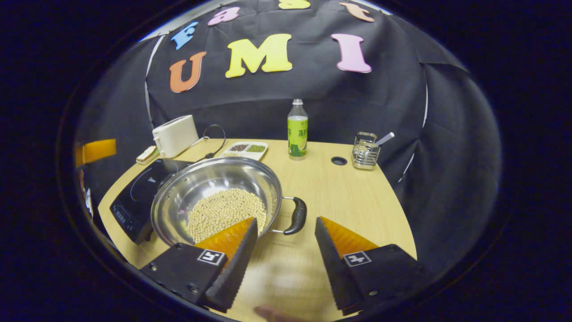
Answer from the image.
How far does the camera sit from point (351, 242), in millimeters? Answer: 89 millimeters
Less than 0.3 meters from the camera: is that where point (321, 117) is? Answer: no
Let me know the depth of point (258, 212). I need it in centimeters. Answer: 26.9 centimeters
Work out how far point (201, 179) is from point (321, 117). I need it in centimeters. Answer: 59.6 centimeters
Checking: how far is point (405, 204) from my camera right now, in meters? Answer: 0.651 meters
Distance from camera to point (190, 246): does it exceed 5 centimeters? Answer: yes
